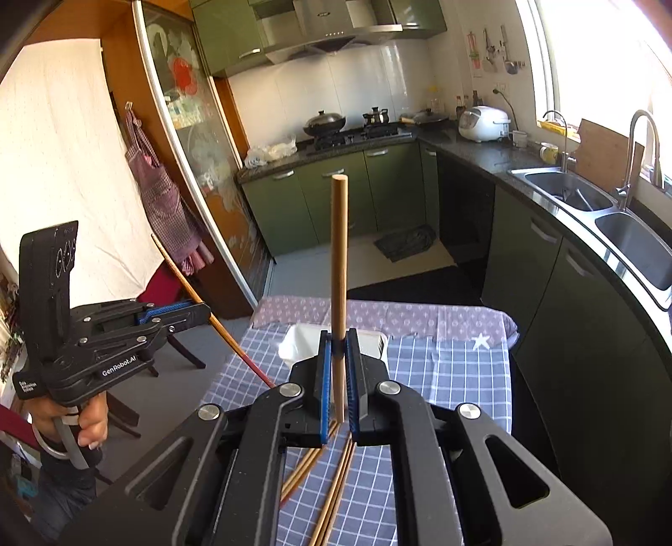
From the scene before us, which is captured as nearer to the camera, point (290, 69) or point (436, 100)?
point (290, 69)

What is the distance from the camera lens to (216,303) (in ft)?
5.41

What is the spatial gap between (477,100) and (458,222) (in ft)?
3.06

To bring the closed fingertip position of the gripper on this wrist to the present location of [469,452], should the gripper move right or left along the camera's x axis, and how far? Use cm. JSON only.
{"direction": "right", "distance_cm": 3.6}

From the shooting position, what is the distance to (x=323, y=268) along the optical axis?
1959 mm

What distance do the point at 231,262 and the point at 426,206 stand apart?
1.46 meters

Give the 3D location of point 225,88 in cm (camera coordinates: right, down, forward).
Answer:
(-86.9, -151.5, 153.2)

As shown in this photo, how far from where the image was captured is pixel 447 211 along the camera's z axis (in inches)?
57.57

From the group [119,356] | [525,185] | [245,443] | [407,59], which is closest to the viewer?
[245,443]

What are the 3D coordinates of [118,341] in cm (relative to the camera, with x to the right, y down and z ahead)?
(-14.1, 4.2, 12.2)

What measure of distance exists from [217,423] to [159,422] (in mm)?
1765

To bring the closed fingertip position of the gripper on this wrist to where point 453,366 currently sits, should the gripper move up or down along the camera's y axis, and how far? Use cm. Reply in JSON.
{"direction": "down", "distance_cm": 12.8}

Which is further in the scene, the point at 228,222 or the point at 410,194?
the point at 410,194

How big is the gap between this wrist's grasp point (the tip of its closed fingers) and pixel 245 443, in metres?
0.08

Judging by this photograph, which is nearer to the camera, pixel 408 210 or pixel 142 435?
pixel 142 435

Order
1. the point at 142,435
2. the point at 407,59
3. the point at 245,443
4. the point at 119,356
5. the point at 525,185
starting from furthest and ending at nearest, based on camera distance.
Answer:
the point at 407,59 → the point at 142,435 → the point at 525,185 → the point at 119,356 → the point at 245,443

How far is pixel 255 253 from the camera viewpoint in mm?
1801

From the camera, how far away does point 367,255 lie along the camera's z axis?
6.397ft

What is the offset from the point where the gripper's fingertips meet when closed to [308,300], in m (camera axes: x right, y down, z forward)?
(-0.065, 0.024, 0.524)

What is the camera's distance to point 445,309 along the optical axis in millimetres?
524

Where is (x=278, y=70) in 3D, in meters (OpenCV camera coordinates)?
(-0.449, -1.676, 1.566)

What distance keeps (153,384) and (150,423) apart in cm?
31.7

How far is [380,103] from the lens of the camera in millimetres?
1796

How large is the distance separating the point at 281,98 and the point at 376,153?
96.9 centimetres

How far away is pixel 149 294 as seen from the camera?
113.8cm

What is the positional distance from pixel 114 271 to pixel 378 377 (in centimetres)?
120.9

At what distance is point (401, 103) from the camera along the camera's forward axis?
1.79 meters
